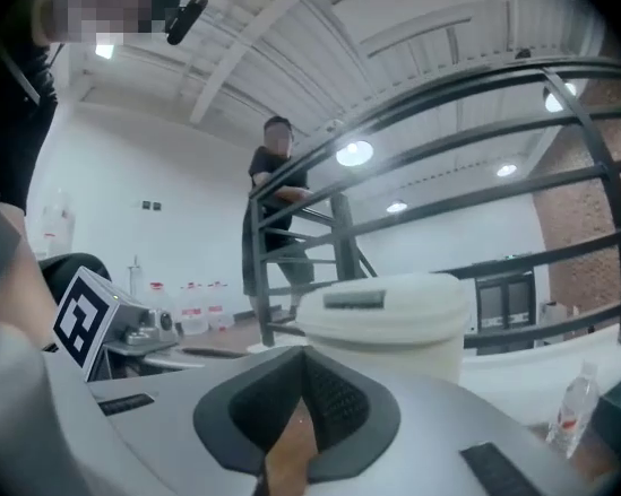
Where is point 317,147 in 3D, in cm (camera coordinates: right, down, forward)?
(3.5, -48.1, 75.9)

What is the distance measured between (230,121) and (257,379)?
13.261ft

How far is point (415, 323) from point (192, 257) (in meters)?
2.480

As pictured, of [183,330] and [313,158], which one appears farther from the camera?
[183,330]

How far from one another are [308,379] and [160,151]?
3.216 meters

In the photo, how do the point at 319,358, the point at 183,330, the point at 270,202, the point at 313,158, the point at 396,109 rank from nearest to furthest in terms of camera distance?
the point at 319,358, the point at 396,109, the point at 313,158, the point at 270,202, the point at 183,330

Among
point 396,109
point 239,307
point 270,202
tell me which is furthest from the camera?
point 239,307

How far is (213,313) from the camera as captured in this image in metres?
1.917

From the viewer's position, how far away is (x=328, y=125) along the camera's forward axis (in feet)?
8.500

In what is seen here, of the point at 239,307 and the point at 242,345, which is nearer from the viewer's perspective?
the point at 242,345

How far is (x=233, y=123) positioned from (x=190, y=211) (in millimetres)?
2129

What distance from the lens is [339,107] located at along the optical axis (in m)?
2.893

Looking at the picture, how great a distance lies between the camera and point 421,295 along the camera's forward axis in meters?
0.162

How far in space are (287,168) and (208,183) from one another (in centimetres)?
216.5

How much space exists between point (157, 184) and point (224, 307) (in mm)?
1957

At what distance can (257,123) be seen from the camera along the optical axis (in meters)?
2.980

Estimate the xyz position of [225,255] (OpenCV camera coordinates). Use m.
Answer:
(-1.242, 0.107, 2.342)

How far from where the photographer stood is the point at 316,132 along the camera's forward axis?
3431 mm

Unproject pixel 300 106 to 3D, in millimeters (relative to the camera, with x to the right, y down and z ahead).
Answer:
(-171, -2721, 2789)

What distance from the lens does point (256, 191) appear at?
3.639 feet

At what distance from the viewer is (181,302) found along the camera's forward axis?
5.551ft

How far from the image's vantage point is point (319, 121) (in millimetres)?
3177
